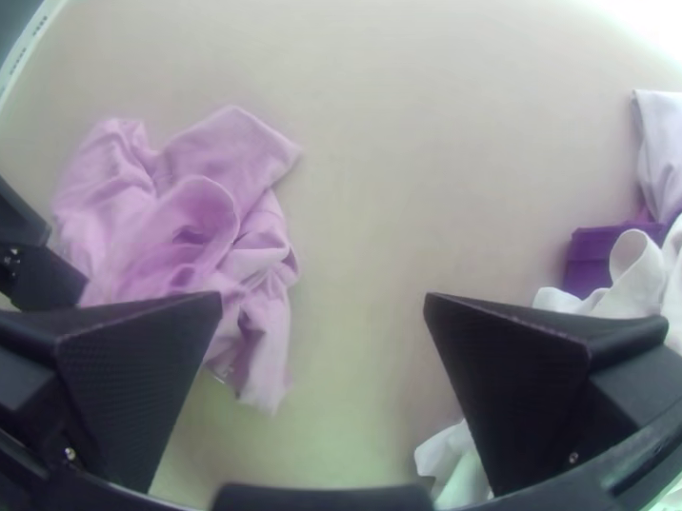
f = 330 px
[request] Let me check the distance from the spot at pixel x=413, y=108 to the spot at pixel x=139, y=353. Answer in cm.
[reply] 22.5
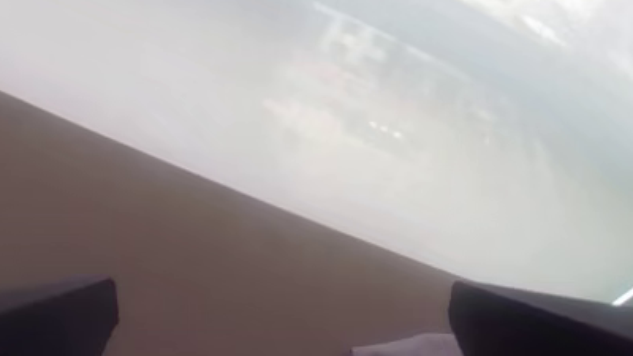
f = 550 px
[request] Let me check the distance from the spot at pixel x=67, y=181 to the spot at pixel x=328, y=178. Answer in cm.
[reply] 34.4
